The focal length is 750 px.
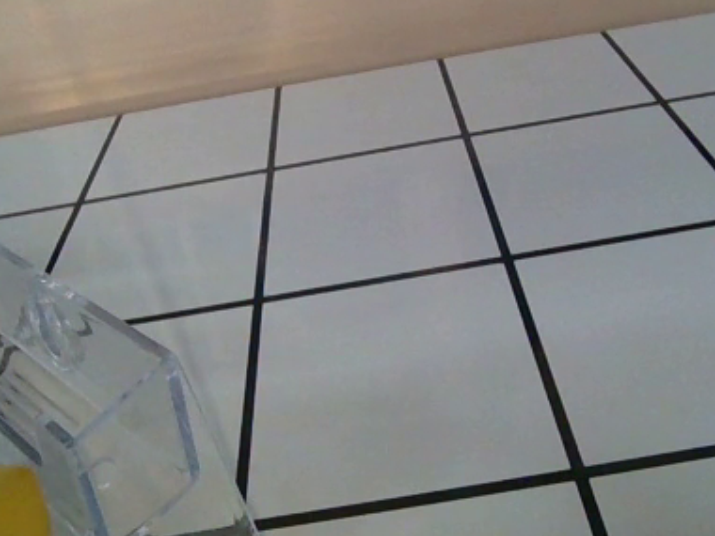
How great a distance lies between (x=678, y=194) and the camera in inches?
11.91

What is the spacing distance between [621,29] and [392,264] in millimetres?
242

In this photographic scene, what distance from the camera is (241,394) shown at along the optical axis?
26.1cm

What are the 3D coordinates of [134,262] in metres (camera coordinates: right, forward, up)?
(-0.098, 0.334, 0.003)

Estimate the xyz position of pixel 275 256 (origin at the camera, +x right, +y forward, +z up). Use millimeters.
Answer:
(-34, 318, 5)

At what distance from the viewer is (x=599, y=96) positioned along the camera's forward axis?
0.376 metres

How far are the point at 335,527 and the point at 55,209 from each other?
24.6 centimetres

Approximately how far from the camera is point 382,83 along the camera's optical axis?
0.430 meters

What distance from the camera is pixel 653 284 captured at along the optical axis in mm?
265

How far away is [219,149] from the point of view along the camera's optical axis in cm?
40.3

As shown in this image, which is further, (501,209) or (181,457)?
(501,209)

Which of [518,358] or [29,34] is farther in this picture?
[29,34]

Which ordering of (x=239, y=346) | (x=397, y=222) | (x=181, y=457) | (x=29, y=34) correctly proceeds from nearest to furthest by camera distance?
(x=181, y=457) → (x=239, y=346) → (x=397, y=222) → (x=29, y=34)

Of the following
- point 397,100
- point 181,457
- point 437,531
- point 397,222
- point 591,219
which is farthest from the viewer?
point 397,100

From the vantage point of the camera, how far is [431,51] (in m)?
0.472

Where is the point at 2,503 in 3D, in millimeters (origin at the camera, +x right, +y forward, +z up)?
(-41, 89, -27)

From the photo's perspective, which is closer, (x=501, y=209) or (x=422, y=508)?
(x=422, y=508)

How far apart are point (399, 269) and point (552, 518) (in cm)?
12.1

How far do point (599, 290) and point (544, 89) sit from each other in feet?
0.531

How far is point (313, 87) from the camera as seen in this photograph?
44.1 centimetres

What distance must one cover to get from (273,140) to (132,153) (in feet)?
0.268

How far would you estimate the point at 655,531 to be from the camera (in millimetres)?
195

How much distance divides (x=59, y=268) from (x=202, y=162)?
0.094 meters
